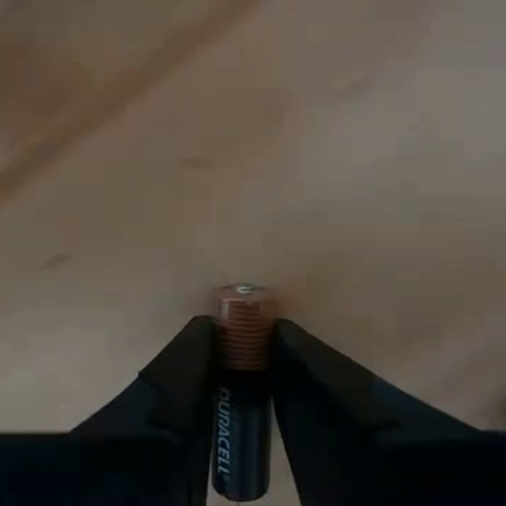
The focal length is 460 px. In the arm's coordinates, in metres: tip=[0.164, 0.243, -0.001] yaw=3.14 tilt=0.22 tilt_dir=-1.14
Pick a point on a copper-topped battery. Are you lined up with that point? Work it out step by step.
Copper-topped battery: at (245, 321)
Going straight down, the gripper lands at: (239, 336)
Gap right in the picture ≈ 0.002 m
Gap up in the picture ≈ 0.007 m
Picture right, in the arm's axes = (cos(yaw), sin(yaw)) = (cos(3.14), sin(3.14)) = (-1.000, 0.002)
Picture up, in the arm's axes = (-sin(yaw), cos(yaw)) = (-0.002, -1.000)
Move = gap right × picture right + gap up × picture up = 0.002 × (-1.000, 0.002) + 0.007 × (-0.002, -1.000) = (-0.002, -0.007) m
Target = tip + move = (0.164, 0.243) + (-0.002, -0.007) = (0.162, 0.236) m
Length of the move = √((-0.002)² + (-0.007)²) = 0.007 m
Lined up (within 0.02 m)? 0.007 < 0.02, so yes
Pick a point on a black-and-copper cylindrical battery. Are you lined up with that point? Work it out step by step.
Black-and-copper cylindrical battery: at (242, 423)
Going straight down, the gripper lands at: (239, 336)
Gap right in the picture ≈ 0.001 m
Gap up in the picture ≈ -0.015 m
Picture right, in the arm's axes = (cos(yaw), sin(yaw)) = (cos(3.14), sin(3.14)) = (-1.000, 0.002)
Picture up, in the arm's axes = (-sin(yaw), cos(yaw)) = (-0.002, -1.000)
Move = gap right × picture right + gap up × picture up = 0.001 × (-1.000, 0.002) + (-0.015) × (-0.002, -1.000) = (-0.001, 0.015) m
Target = tip + move = (0.164, 0.243) + (-0.001, 0.015) = (0.163, 0.258) m
Length of the move = √((-0.001)² + 0.015²) = 0.015 m
Lined up (within 0.02 m)? 0.015 < 0.02, so yes
